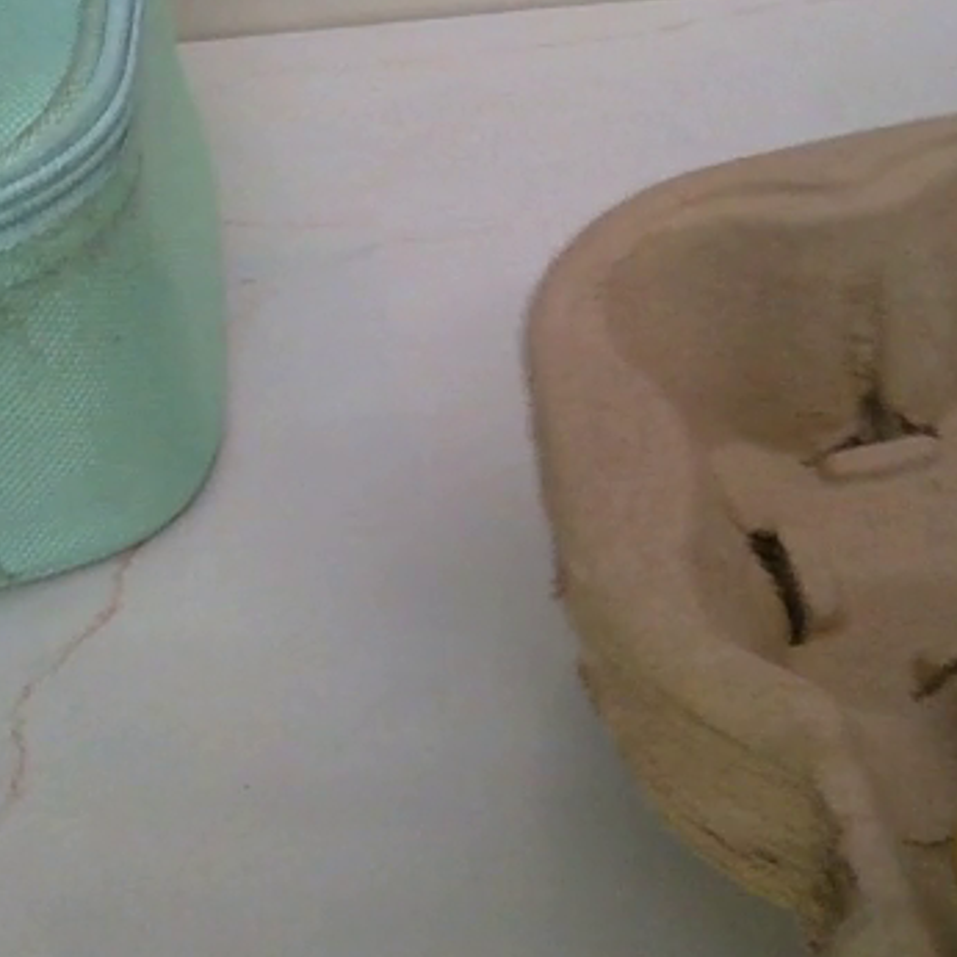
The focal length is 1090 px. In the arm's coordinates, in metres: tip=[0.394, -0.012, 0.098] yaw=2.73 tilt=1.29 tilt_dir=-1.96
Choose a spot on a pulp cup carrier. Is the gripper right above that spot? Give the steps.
Pulp cup carrier: at (892, 549)
Going straight down, the gripper lands: below the picture
Offset right in the picture ≈ 0.070 m
Offset up in the picture ≈ 0.063 m
Picture right, in the arm's axes = (cos(yaw), sin(yaw)) = (cos(2.73), sin(2.73)) = (-0.916, 0.400)
Picture up, in the arm's axes = (-sin(yaw), cos(yaw)) = (-0.400, -0.916)
Move = offset right × picture right + offset up × picture up = 0.070 × (-0.916, 0.400) + 0.063 × (-0.400, -0.916) = (-0.089, -0.030) m
New position = tip + move = (0.394, -0.012) + (-0.089, -0.030) = (0.305, -0.042) m
Length of the move = √((-0.089)² + (-0.030)²) = 0.094 m
Lined up (within 0.02 m)? 0.094 ≥ 0.02, so no
